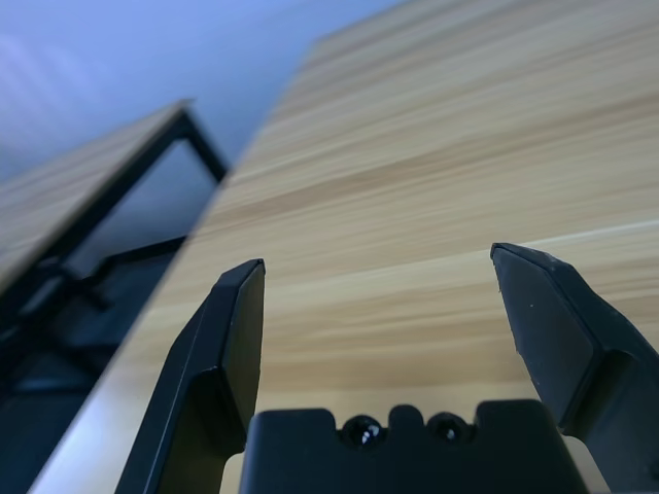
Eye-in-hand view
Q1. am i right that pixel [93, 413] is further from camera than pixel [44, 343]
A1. no

